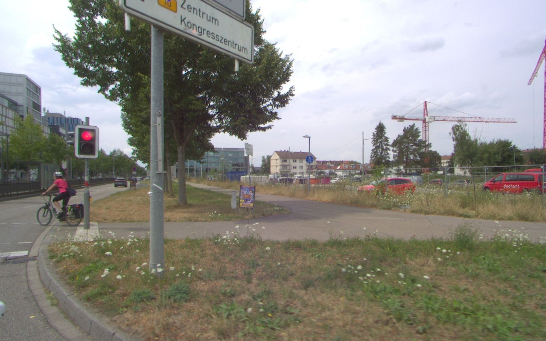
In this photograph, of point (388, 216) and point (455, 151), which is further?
point (455, 151)

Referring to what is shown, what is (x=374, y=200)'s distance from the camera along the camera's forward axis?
16255 mm

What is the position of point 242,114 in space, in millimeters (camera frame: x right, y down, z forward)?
(-1356, -2417, 14325)

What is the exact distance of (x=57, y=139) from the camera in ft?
129

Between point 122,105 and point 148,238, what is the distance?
8.98 metres

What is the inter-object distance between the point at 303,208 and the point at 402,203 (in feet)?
17.6

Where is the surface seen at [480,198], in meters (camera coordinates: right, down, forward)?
(8.31, 1.08, 12.34)

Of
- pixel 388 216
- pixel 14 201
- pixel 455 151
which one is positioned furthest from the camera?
pixel 455 151

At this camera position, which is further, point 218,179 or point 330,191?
point 218,179

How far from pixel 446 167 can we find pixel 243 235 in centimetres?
1020

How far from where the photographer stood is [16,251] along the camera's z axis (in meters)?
6.99

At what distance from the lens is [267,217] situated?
516 inches

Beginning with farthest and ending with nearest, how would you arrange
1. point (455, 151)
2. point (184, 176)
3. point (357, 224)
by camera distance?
point (455, 151) > point (184, 176) > point (357, 224)

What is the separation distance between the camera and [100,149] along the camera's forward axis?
10302mm

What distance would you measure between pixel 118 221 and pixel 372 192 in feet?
44.0

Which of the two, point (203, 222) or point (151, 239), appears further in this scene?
point (203, 222)

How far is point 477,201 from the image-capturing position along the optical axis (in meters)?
12.4

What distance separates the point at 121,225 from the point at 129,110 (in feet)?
19.9

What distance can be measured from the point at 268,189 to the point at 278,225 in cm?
2014

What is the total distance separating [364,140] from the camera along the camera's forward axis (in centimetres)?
5493

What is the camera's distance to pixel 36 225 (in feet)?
36.2

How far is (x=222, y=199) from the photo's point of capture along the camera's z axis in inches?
919

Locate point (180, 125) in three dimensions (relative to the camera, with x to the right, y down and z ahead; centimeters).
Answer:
(-483, -225, 1671)
